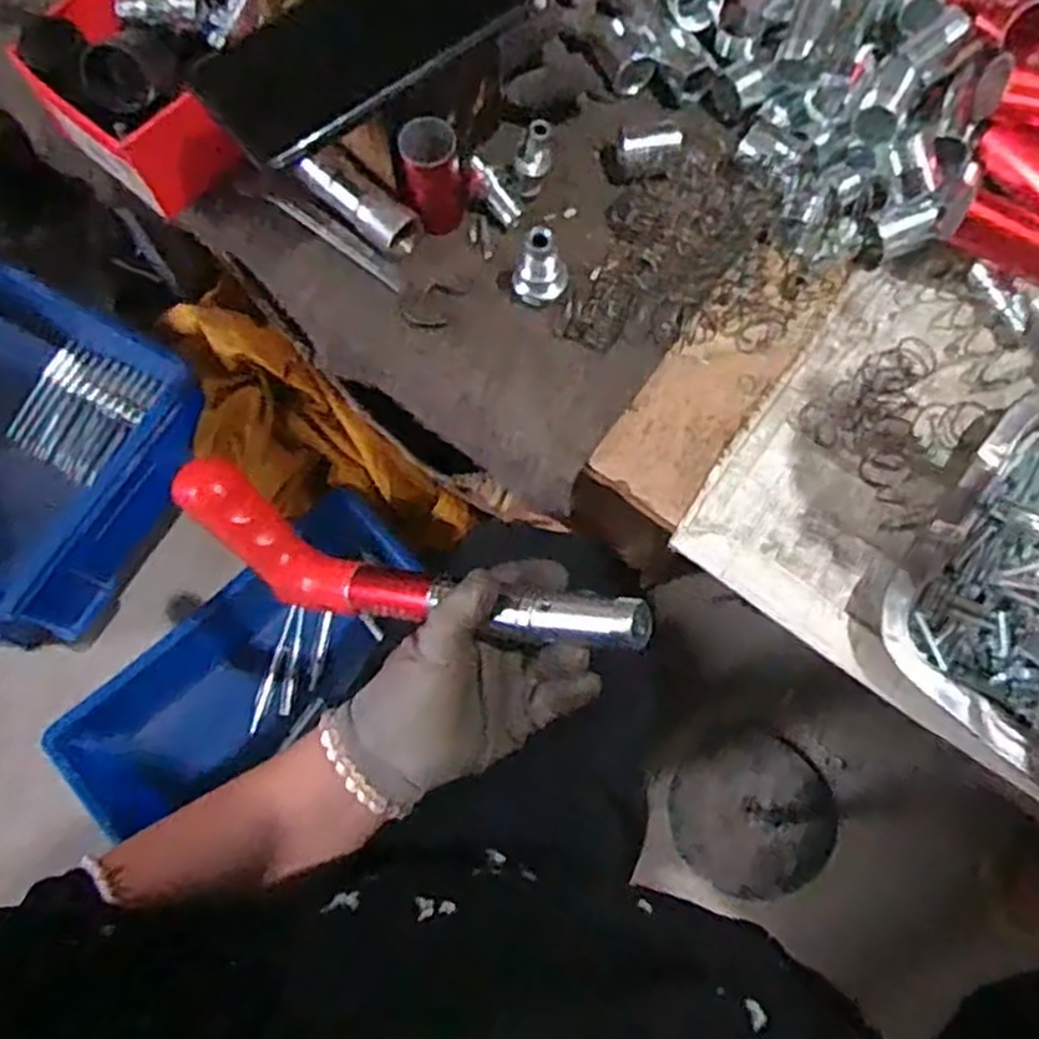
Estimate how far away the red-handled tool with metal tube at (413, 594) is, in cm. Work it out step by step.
Edge pixels: (170, 489), (642, 649)
Actual span ≈ 27.6 cm
Apparent span = √((642 − 170)² + (649 − 489)²) = 498 px
Focal length ≈ 840 px
Depth = focal length × actual span ÷ apparent span = 840 × 27.6 ÷ 498 = 46.6 cm
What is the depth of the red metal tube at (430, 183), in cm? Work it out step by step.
Edge pixels: (421, 116), (441, 235)
Actual span ≈ 6.6 cm
Apparent span = √((441 − 421)² + (235 − 116)²) = 121 px
Depth = focal length × actual span ÷ apparent span = 840 × 6.6 ÷ 121 = 45.8 cm
